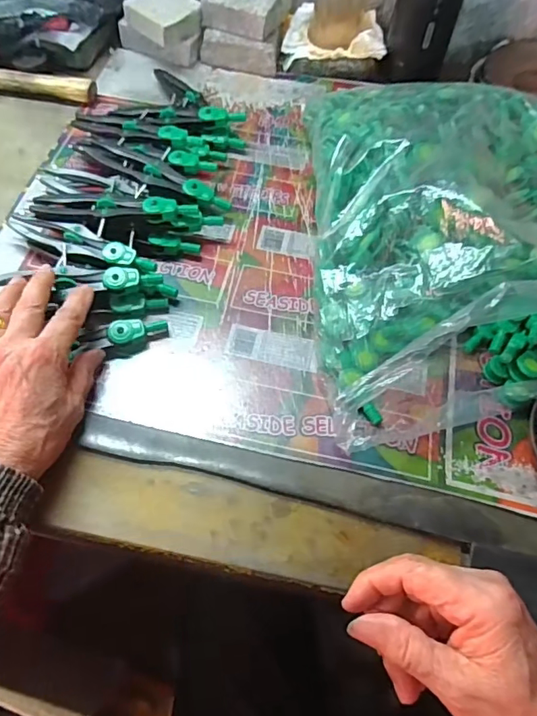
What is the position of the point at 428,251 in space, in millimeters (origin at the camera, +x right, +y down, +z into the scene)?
(111, -73, 376)

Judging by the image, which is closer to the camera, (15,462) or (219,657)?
(15,462)

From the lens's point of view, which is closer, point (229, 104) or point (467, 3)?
point (229, 104)

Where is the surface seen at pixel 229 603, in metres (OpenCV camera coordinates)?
(-0.038, 0.238, 0.463)

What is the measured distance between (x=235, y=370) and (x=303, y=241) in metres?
0.148

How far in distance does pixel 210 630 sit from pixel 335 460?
0.800ft

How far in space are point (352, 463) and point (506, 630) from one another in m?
0.137

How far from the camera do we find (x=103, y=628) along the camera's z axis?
0.805 meters

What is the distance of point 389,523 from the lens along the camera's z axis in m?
0.319

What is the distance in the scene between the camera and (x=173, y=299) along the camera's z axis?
415 mm

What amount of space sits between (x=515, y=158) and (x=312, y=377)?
0.816 feet

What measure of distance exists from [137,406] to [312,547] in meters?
0.157

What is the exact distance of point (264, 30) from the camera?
1.959 feet

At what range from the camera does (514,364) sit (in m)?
0.383

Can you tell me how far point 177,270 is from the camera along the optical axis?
0.437 metres

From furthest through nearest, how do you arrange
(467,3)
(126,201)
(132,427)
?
(467,3), (126,201), (132,427)

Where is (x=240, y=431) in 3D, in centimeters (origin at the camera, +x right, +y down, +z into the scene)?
(-2.1, 5.3, 35.6)

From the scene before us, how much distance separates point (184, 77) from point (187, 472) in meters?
0.478

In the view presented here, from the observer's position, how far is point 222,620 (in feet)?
1.504

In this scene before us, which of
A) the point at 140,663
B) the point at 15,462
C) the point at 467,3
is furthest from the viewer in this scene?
the point at 140,663

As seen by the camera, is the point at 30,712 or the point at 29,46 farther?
the point at 29,46

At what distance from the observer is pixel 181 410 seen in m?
0.362

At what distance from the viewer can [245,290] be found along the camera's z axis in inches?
16.91
